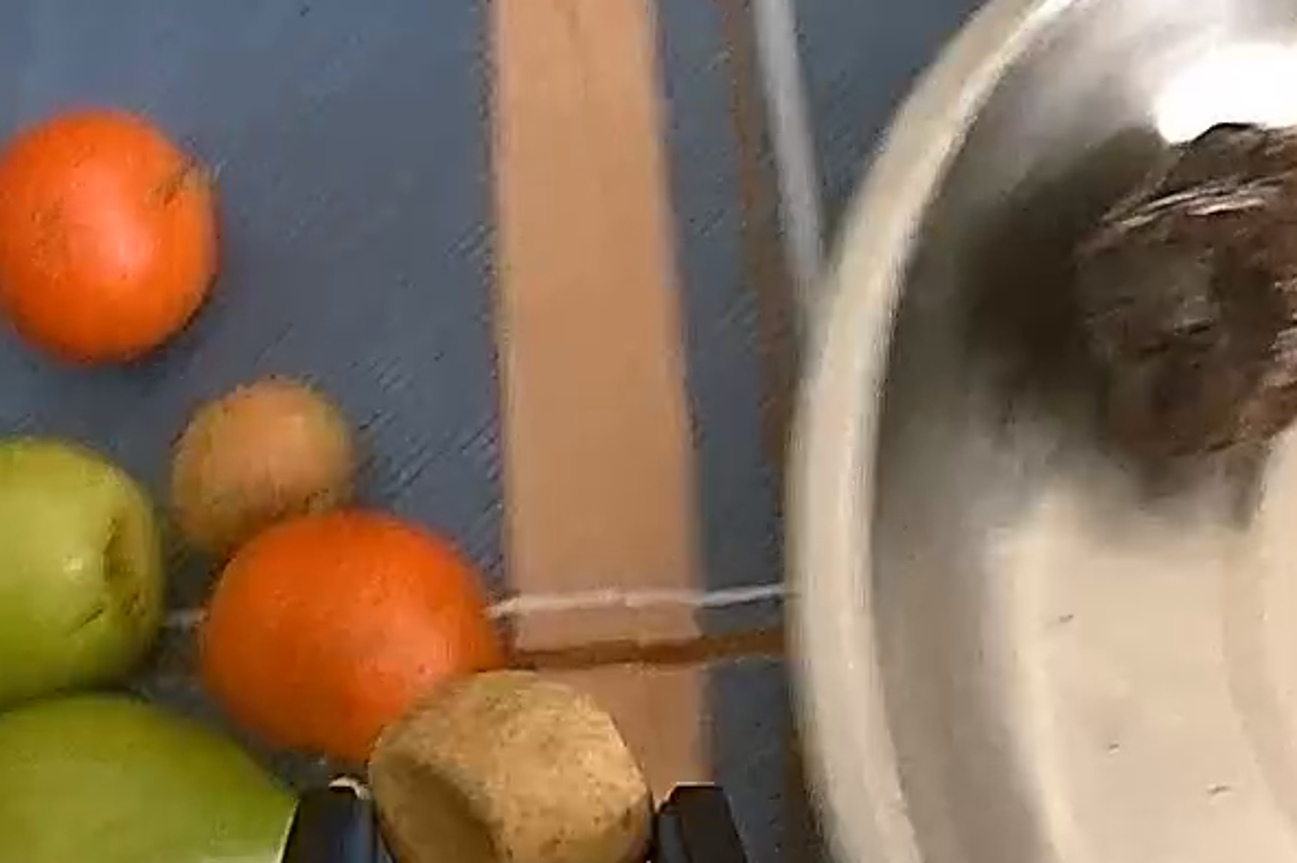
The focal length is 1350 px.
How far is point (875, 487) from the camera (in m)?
0.147
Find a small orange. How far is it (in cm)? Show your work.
Location: (95, 217)
Edge pixels: (95, 112), (95, 362)
Size in the image = 362 - 112 = 250 px
Actual size: about 3.7 cm
Distance = focal length * actual size / size in the image = 1350 * 3.7 / 250 = 20.0 cm
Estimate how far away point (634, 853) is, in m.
0.117
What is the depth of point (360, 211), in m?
0.208
